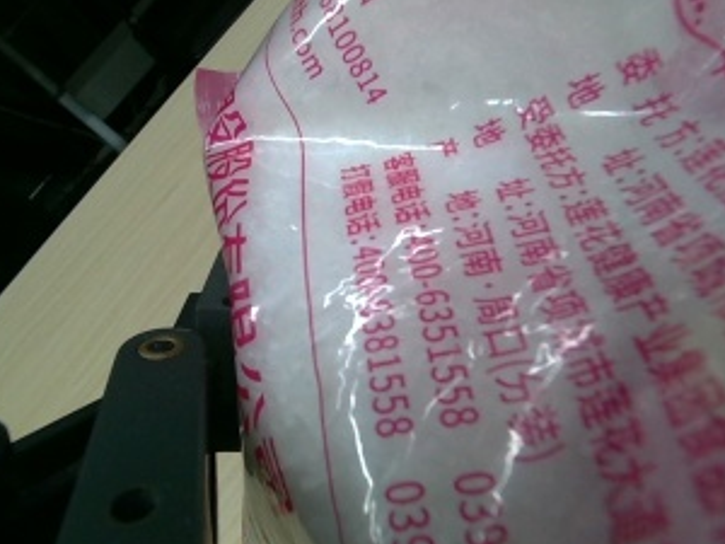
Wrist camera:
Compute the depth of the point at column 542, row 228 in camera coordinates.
I'd say 7.9 cm.
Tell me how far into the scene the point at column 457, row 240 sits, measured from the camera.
Estimated at 8.0 cm.
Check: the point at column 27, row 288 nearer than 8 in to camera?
No.
